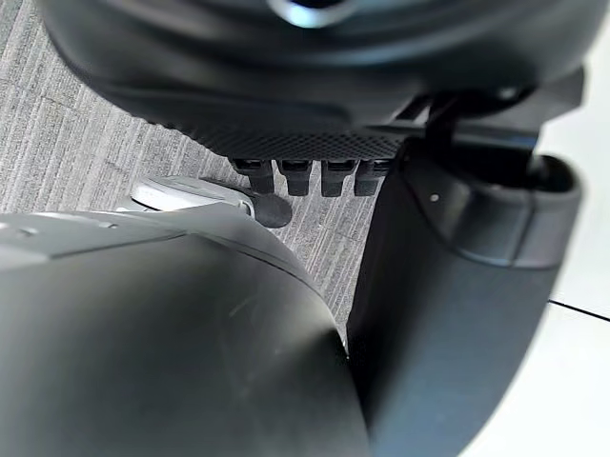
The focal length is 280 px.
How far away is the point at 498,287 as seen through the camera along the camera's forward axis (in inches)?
2.09

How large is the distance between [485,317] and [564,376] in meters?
0.34

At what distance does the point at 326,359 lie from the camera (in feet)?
0.19

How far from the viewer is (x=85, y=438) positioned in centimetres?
3.8

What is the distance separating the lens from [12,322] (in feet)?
0.15

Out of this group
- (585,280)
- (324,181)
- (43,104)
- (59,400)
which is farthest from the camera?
(43,104)

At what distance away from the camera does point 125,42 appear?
0.05 metres

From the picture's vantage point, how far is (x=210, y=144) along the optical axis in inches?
2.85

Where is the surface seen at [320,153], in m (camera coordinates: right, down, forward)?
(0.001, -0.023, 0.075)

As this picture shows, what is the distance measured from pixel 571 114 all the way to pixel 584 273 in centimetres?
22.4

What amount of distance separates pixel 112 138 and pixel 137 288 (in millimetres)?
575

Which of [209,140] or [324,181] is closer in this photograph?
[209,140]

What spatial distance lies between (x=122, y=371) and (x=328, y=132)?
5.8cm

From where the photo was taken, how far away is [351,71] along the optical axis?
5.0cm

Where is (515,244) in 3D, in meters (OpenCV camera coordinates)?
(0.034, 0.000, 0.050)

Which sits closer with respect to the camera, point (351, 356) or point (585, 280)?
point (351, 356)

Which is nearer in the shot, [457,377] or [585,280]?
[457,377]

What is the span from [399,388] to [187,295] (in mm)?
51

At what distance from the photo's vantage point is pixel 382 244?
0.07 metres

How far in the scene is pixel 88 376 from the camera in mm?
43

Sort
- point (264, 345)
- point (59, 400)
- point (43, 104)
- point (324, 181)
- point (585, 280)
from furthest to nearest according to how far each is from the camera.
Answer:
point (43, 104) > point (585, 280) > point (324, 181) > point (264, 345) > point (59, 400)

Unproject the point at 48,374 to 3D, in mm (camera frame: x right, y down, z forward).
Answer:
(-41, 20, 41)
